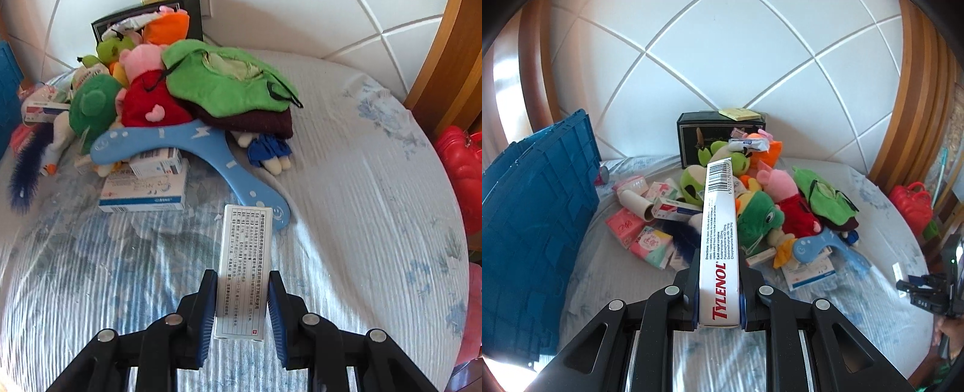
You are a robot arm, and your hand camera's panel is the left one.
camera-to-ribbed bedsheet at <350, 192> distance	29.6 cm
relative depth pixel <206, 204> wrt the white box at <244, 269>	17.7 cm
farther of pixel <116, 381> and pixel <199, 66>	pixel <199, 66>
